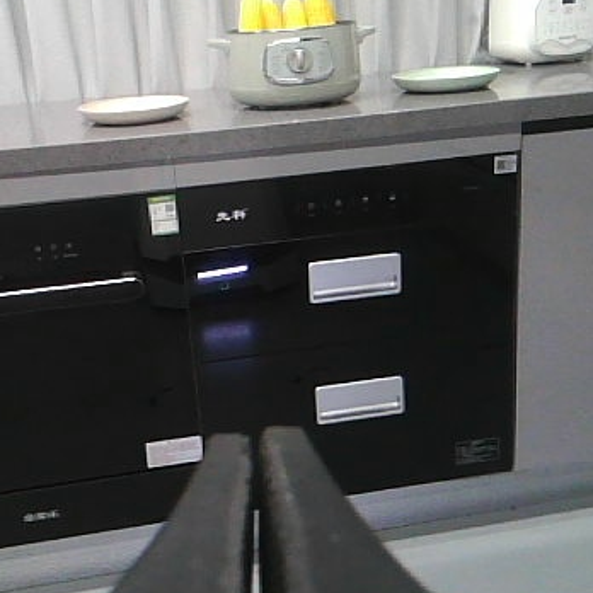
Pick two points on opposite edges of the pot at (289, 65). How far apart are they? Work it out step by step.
Actual span ≈ 22.8 cm
Endpoints: (228, 71), (359, 59)
Span in the image = sqrt((359 - 228)^2 + (71 - 59)^2) = 132 px
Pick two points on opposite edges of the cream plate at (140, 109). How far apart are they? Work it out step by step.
Actual span ≈ 18.6 cm
Endpoints: (79, 109), (181, 109)
Span in the image = 181 - 79 = 102 px
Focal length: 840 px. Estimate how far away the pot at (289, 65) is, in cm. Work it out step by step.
Distance from the camera = focal length * actual span / span in the image = 840 * 22.8 / 132 = 145.1 cm
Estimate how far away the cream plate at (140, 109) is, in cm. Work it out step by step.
Distance from the camera = focal length * actual span / span in the image = 840 * 18.6 / 102 = 153.2 cm
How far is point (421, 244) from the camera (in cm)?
144.9
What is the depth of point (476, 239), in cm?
146.2
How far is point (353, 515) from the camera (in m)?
0.092
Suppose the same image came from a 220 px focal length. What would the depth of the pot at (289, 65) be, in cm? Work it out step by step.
Distance from the camera = focal length * actual span / span in the image = 220 * 22.8 / 132 = 38.0 cm
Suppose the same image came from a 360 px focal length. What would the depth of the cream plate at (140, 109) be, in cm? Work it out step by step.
Distance from the camera = focal length * actual span / span in the image = 360 * 18.6 / 102 = 65.6 cm
